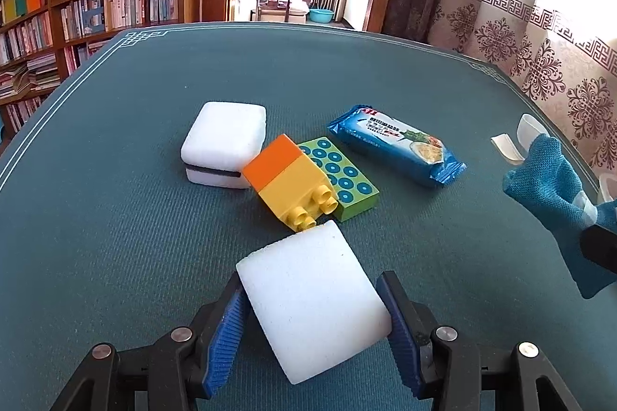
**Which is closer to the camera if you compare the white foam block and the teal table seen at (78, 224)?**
the white foam block

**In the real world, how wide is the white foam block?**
around 1.7 inches

